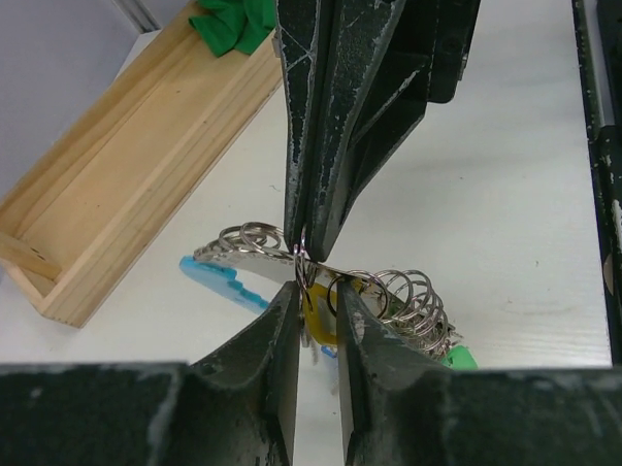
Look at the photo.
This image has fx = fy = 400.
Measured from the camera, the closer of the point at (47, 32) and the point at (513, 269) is the point at (513, 269).
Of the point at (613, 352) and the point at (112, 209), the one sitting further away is the point at (112, 209).
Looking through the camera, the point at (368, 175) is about 147 mm away.
